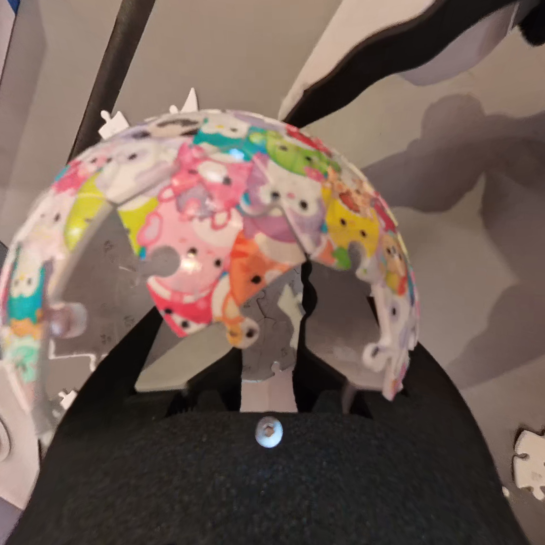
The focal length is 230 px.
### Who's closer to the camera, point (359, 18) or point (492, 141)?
point (359, 18)

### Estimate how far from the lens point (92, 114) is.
0.178 metres

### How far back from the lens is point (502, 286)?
0.131 metres

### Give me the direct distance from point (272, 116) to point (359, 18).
0.103 metres

